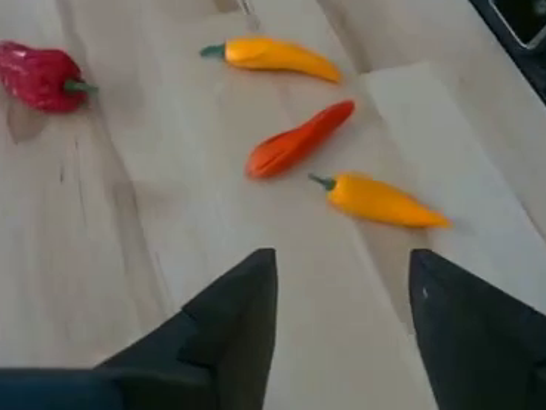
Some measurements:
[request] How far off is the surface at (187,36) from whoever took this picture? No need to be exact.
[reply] 24 cm.
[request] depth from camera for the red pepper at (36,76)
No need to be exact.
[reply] 20 cm.
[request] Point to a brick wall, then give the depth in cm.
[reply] Not in this picture.
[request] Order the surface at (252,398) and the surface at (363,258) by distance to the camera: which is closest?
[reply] The surface at (252,398).
